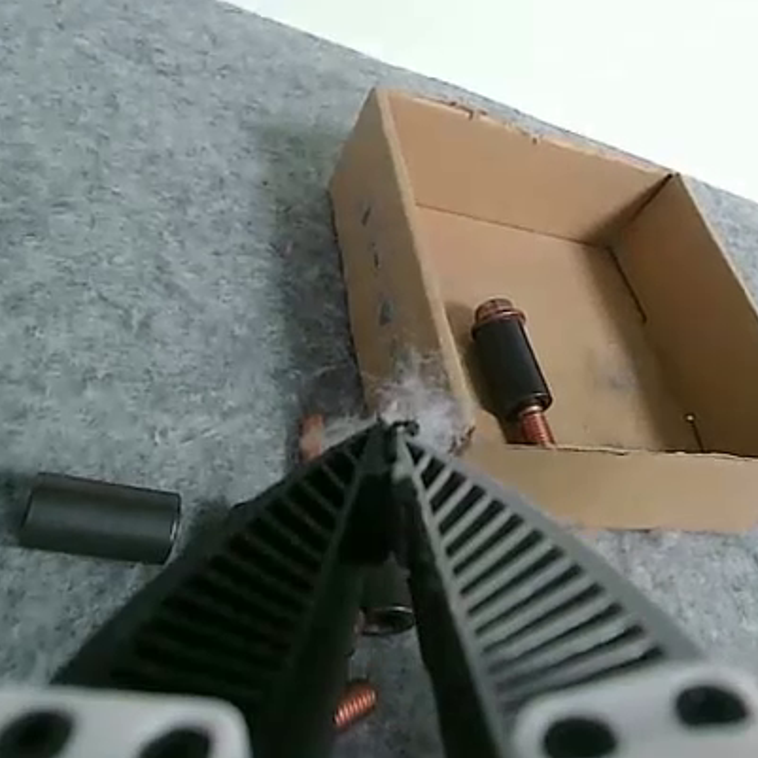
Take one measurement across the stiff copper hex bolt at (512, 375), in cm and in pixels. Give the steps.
Real size: about 1.9 cm
Opposite edges: (487, 384), (539, 366)
Size in pixels = sqrt((539 - 487)^2 + (384 - 366)^2) = 55 px
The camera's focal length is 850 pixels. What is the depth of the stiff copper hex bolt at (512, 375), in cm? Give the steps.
Depth = focal length * real size / size in pixels = 850 * 1.9 / 55 = 29.4 cm
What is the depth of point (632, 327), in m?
0.381
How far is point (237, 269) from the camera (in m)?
0.296
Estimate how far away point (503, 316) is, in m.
0.314
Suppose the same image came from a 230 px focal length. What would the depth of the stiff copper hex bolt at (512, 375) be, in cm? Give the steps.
Depth = focal length * real size / size in pixels = 230 * 1.9 / 55 = 7.9 cm
